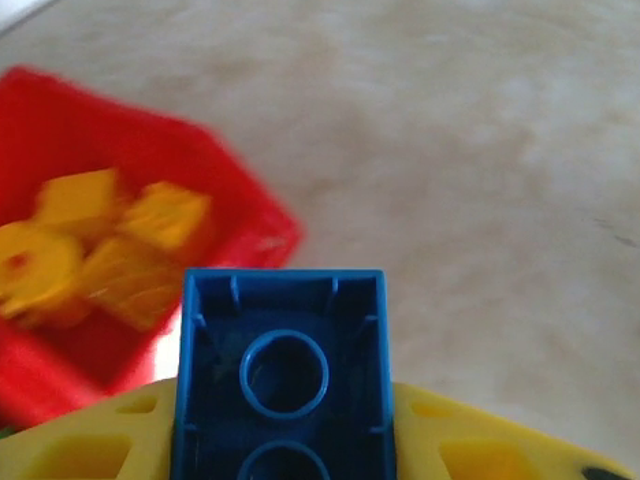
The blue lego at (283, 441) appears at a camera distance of 79 millimeters.
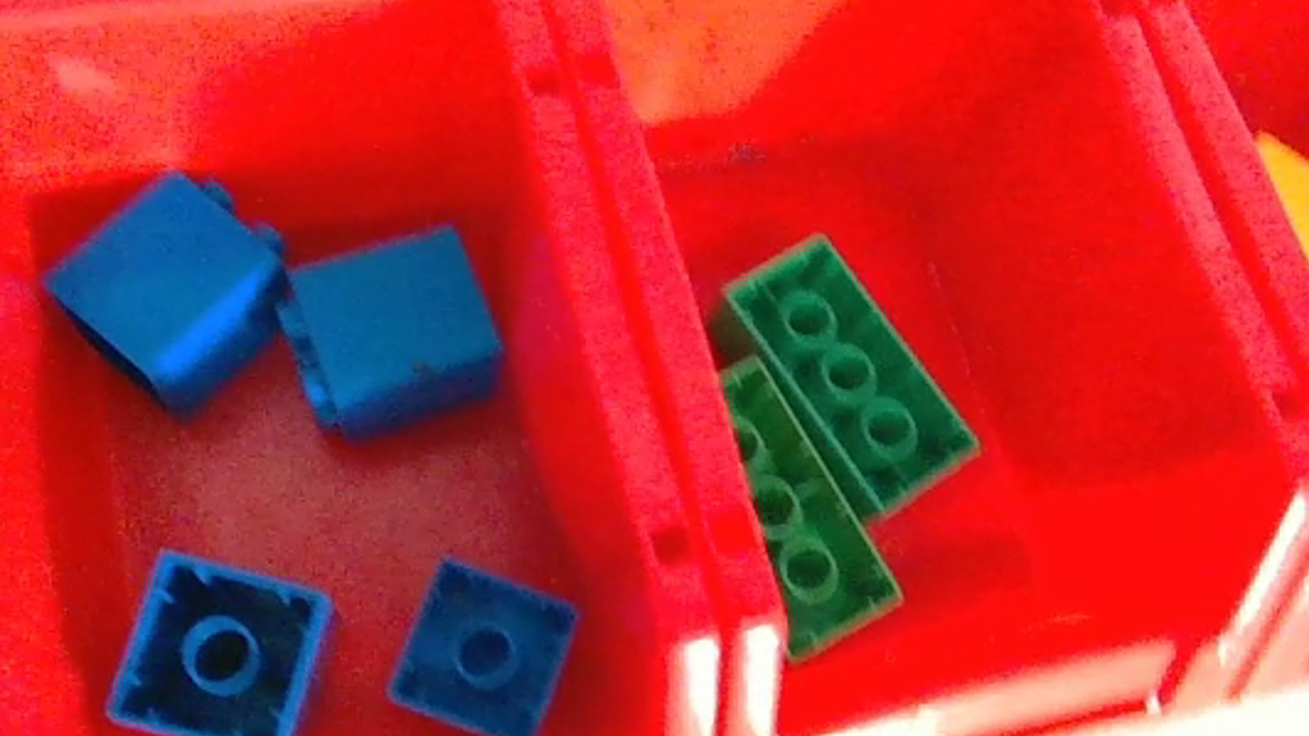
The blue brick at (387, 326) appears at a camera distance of 209 millimeters.
